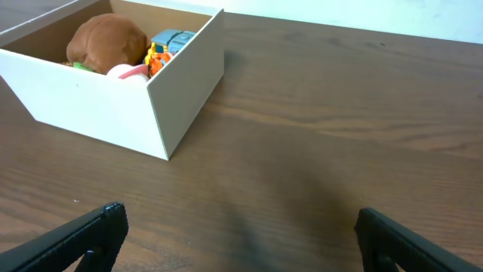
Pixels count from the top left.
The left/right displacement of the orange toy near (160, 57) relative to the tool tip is 10 centimeters left.
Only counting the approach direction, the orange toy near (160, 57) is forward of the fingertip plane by 25 centimeters.
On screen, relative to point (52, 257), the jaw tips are higher.
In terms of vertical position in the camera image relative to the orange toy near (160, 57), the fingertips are further down.
